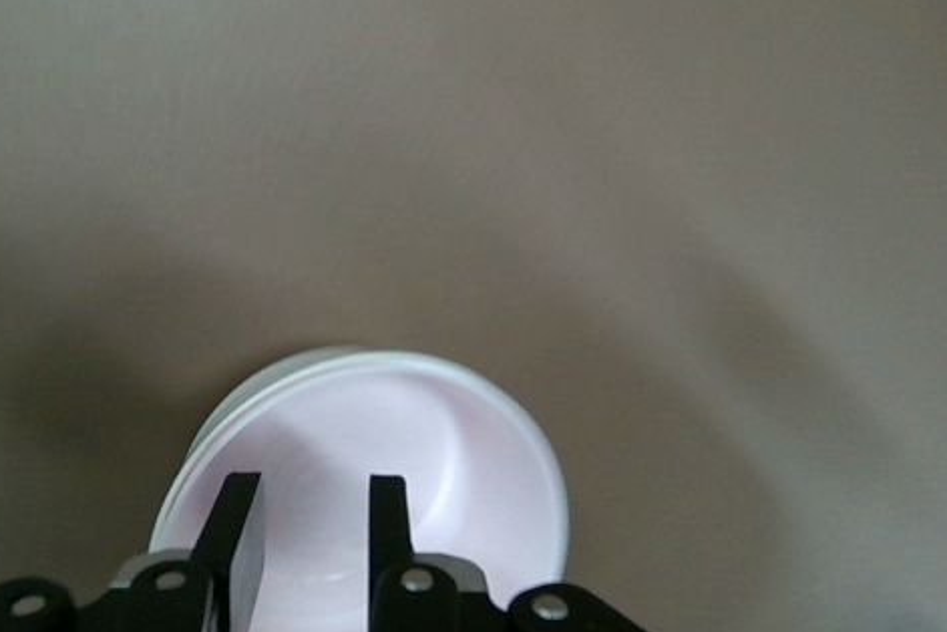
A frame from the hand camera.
Query: Give me the fingertip distance to the white bowl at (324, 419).
Result: 7.0 cm
